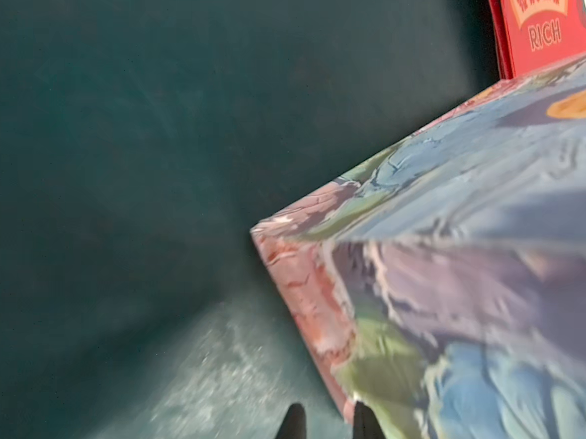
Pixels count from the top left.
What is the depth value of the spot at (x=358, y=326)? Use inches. 3.9in
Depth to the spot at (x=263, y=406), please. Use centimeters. 14.9cm
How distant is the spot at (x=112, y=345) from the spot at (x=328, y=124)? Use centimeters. 12.8cm
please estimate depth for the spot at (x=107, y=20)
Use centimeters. 12.8cm
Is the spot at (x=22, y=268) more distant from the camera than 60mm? yes
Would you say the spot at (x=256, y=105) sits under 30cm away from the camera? yes
